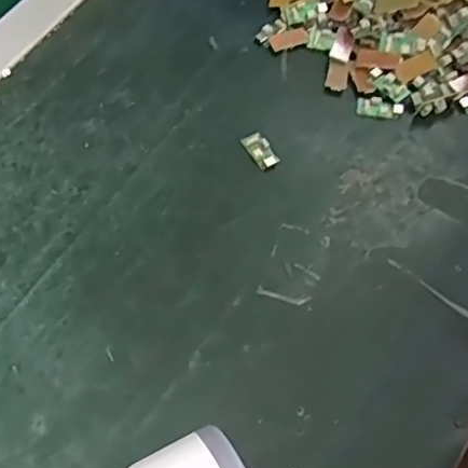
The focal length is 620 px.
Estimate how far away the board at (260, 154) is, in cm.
44.5
